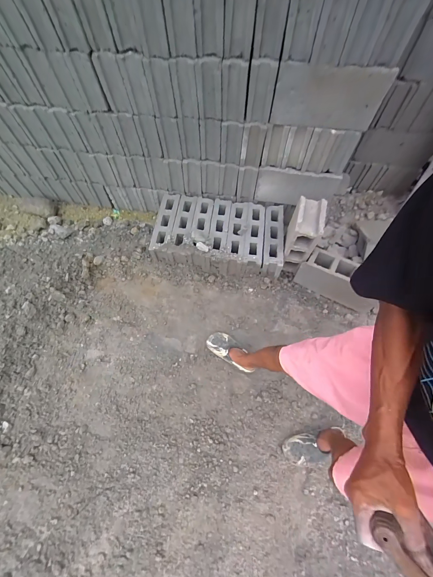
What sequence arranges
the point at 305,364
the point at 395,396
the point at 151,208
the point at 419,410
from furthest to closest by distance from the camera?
the point at 151,208 > the point at 305,364 > the point at 419,410 > the point at 395,396

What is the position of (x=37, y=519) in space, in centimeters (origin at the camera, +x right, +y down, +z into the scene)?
(-71.2, 92.4, 98.5)

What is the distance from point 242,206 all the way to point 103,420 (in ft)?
4.289

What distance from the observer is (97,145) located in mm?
1299

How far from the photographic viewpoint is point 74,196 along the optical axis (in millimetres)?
1671

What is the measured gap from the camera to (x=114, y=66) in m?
0.986

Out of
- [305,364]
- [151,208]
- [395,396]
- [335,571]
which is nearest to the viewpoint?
[395,396]

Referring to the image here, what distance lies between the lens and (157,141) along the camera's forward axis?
48.74 inches

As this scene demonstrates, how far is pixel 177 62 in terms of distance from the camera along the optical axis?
0.958 meters

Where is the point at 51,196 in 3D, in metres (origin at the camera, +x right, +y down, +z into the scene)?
(-1.118, -0.618, 1.709)

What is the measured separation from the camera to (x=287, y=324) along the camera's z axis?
1369mm

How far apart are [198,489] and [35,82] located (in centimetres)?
184.4

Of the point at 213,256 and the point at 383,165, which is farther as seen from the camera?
the point at 383,165

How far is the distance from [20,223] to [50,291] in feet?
2.351

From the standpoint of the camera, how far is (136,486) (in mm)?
1027

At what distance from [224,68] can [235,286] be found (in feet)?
3.112

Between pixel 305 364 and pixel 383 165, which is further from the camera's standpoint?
pixel 383 165

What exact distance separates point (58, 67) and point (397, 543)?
162.9 centimetres

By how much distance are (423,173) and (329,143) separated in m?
0.799

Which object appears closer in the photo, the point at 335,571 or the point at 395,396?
the point at 395,396

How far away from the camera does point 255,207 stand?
1472 mm

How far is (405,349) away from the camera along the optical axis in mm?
366

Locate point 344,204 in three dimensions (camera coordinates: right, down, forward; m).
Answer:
(0.886, -0.575, 1.763)
